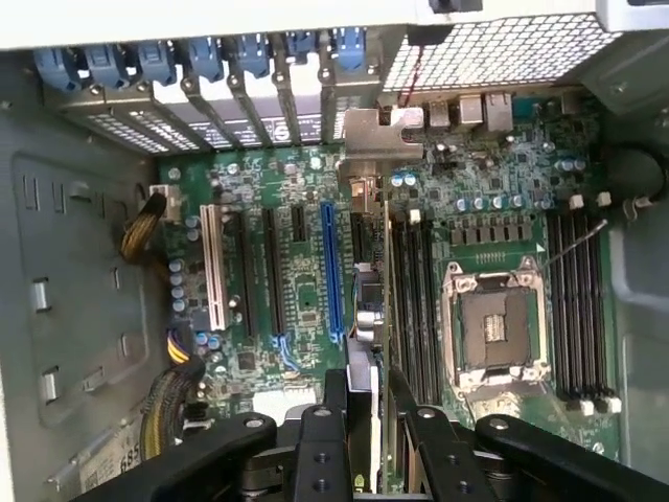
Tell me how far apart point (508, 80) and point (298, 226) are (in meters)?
0.16

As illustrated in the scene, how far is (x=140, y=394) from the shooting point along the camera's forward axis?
0.826ft

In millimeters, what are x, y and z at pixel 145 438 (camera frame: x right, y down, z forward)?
(-101, 99, 220)

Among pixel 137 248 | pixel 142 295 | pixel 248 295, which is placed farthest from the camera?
pixel 248 295

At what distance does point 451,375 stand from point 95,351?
0.750 feet

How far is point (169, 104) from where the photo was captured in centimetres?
19.0

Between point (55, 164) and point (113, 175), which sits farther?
point (113, 175)

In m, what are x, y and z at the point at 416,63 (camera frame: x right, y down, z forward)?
(0.043, -0.099, 0.211)

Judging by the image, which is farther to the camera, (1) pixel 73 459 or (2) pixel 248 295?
(2) pixel 248 295

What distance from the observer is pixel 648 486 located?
0.08 meters

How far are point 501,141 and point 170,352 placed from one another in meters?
0.27

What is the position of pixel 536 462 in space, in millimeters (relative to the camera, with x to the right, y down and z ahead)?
(44, 45, 88)

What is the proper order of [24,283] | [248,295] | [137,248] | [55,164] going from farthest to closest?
1. [248,295]
2. [137,248]
3. [55,164]
4. [24,283]

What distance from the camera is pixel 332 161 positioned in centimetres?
29.3

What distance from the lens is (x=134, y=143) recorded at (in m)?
0.25

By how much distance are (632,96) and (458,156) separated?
105mm

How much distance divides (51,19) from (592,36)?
0.752ft

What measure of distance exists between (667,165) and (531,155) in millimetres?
80

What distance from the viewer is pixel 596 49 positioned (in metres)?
0.21

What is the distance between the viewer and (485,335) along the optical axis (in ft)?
0.98

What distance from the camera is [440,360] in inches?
11.76

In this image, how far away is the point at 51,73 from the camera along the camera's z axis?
0.17m
